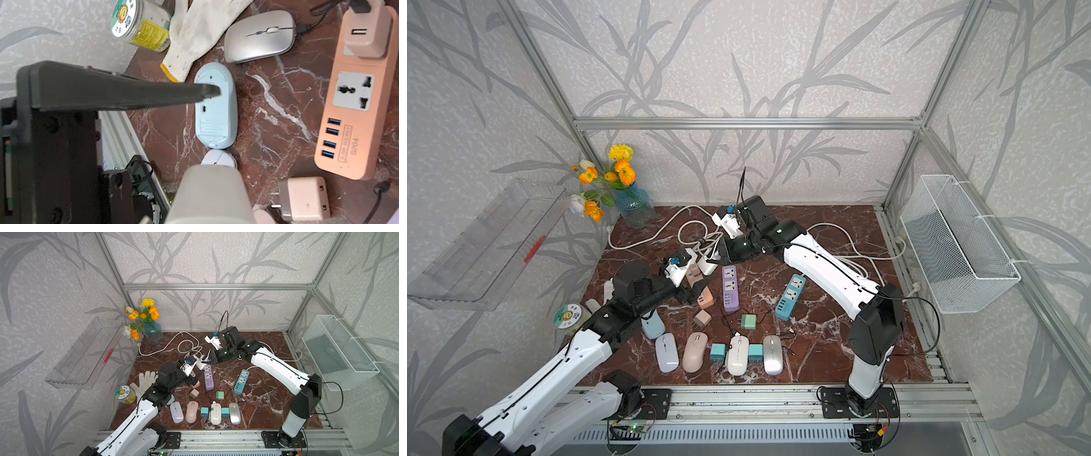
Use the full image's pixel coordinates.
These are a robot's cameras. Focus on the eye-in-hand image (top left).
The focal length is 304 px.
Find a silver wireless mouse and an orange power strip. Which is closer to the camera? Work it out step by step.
Silver wireless mouse: at (258, 37), depth ≈ 39.5 cm
Orange power strip: at (357, 98), depth ≈ 29.6 cm
Compare the depths: 29.6 < 39.5
Answer: orange power strip
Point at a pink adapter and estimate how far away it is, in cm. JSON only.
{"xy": [367, 27], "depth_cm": 25.8}
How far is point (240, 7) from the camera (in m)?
0.45
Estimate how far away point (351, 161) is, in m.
0.29
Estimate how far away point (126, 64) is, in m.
0.68
